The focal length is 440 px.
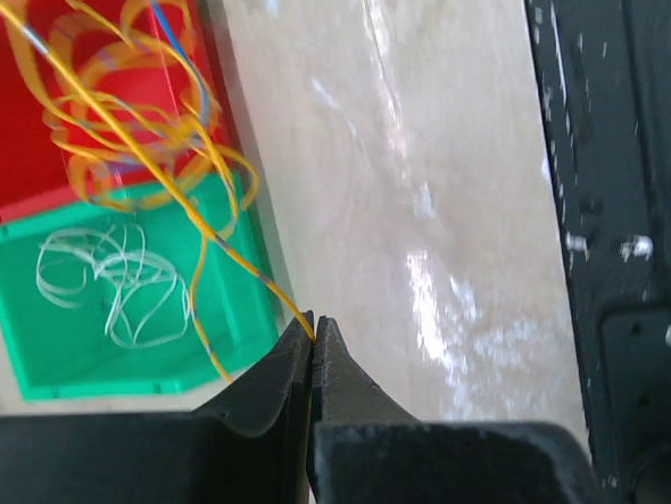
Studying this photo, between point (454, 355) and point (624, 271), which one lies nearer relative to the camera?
point (624, 271)

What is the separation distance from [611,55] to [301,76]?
0.553 feet

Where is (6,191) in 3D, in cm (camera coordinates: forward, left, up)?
(30.7, 22.9, 4.2)

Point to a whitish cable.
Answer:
(117, 282)

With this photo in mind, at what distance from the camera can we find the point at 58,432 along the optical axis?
0.033 metres

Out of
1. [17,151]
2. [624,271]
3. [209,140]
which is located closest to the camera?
[624,271]

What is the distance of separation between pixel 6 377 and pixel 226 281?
327mm

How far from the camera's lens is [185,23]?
26.0cm

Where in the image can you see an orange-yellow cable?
(127, 145)

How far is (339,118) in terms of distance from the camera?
0.272 metres

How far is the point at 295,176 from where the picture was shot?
11.39 inches

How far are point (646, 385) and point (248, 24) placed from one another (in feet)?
1.035

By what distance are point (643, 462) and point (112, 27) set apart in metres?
0.410

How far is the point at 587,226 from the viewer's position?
0.232 meters

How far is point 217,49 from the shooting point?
0.958 ft

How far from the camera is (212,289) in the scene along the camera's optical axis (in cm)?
32.5

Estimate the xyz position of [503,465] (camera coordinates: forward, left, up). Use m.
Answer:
(0.031, -0.012, -0.015)

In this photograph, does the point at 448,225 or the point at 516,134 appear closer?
the point at 516,134

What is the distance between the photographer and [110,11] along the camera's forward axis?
10.67 inches

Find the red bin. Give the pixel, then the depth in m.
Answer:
(3,157), 0.310 m

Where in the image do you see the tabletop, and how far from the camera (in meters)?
(423, 201), 0.263 meters
